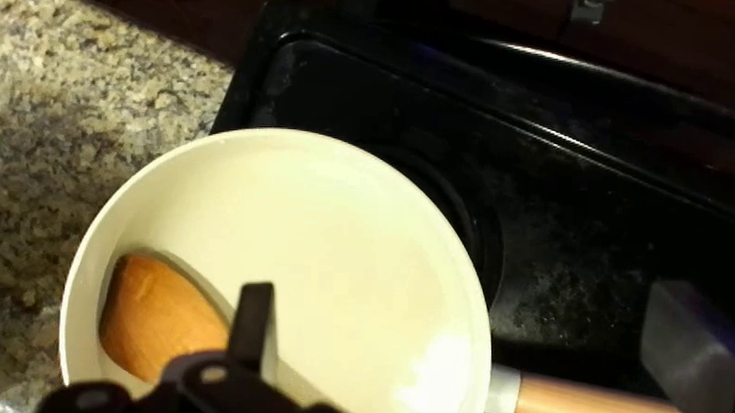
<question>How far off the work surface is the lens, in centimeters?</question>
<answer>About 54.5 centimetres</answer>
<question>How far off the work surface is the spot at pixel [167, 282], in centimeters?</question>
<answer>About 8.1 centimetres</answer>
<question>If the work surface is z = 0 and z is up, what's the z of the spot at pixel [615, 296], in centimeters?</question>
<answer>About 4.7 centimetres</answer>
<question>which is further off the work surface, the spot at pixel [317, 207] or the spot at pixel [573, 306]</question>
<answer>The spot at pixel [317, 207]</answer>
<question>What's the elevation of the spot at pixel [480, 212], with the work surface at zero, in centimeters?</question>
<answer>About 4.6 centimetres</answer>
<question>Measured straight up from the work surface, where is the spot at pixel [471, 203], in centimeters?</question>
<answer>About 4.6 centimetres</answer>
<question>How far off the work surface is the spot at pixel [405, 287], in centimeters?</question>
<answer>About 7.6 centimetres</answer>
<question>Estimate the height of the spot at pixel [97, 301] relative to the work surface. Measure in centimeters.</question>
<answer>About 9.1 centimetres</answer>
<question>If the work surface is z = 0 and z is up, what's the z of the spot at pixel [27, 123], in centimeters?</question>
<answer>About 0.0 centimetres</answer>
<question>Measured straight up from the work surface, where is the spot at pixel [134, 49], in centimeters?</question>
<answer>About 0.0 centimetres</answer>
